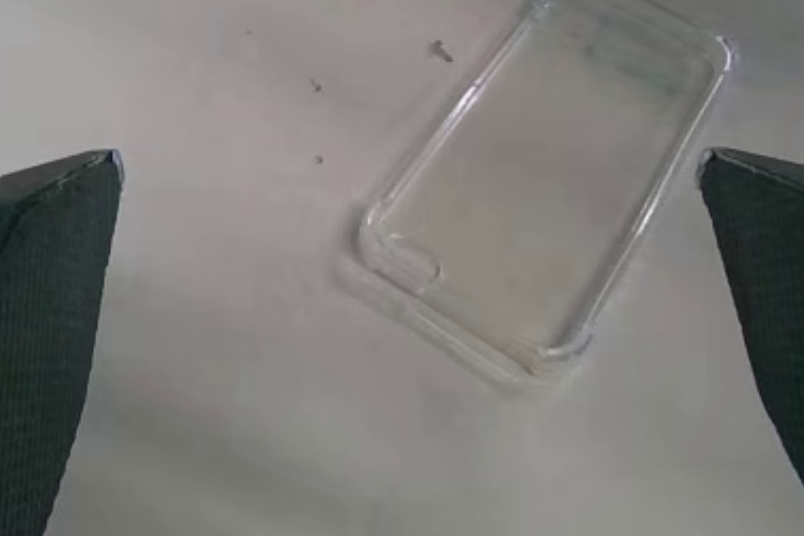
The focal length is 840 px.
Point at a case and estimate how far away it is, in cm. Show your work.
Pixel: (556, 171)
Edge pixels: (436, 116), (648, 230)
Size in the image = √((648 - 436)² + (230 - 116)²) = 241 px
Physical size ≈ 6.2 cm
Depth = focal length · physical size / size in the image = 840 · 6.2 / 241 = 21.6 cm
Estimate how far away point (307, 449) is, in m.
0.174
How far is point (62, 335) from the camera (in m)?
0.081
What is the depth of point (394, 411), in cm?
18.1
